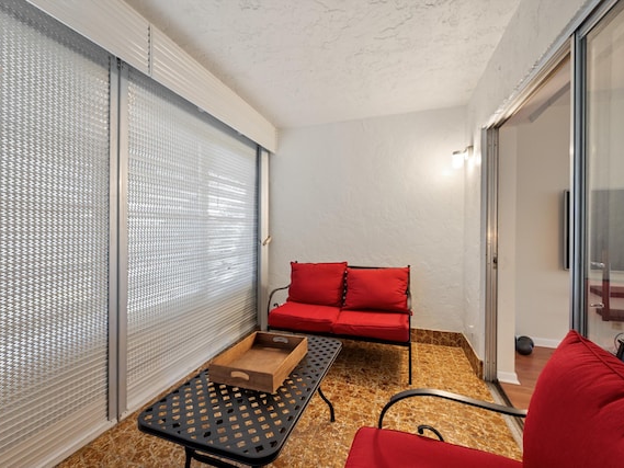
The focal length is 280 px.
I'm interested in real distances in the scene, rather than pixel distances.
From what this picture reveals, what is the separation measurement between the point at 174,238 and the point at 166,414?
1.44m

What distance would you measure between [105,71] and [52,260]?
3.85 ft

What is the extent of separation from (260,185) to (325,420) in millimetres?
2573

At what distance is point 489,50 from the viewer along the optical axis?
2163 mm

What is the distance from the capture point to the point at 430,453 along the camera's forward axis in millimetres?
1015

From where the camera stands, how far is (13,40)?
128 cm

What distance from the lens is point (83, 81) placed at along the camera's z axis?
5.15 feet

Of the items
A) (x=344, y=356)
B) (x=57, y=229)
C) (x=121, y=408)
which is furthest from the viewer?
(x=344, y=356)

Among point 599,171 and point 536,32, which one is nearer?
point 599,171

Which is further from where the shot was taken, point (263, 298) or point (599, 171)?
point (263, 298)

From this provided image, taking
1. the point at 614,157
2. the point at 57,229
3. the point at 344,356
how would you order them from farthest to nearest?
the point at 344,356
the point at 57,229
the point at 614,157

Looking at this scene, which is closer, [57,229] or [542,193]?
[57,229]

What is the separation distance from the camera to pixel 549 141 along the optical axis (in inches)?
119

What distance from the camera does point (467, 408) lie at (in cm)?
198

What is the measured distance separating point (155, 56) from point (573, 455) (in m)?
2.65

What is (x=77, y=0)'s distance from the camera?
1386 mm

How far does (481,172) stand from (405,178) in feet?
3.06

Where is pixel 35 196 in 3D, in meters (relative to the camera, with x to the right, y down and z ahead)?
(-1.38, -0.18, 1.35)

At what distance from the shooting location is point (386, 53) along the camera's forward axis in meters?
2.15

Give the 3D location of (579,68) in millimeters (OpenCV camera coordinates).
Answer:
(1135, -705, 1249)

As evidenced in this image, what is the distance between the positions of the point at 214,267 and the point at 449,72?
2.73m

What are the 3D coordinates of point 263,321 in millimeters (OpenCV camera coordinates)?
(-616, 1106, 3539)

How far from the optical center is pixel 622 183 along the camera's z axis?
1.07 m
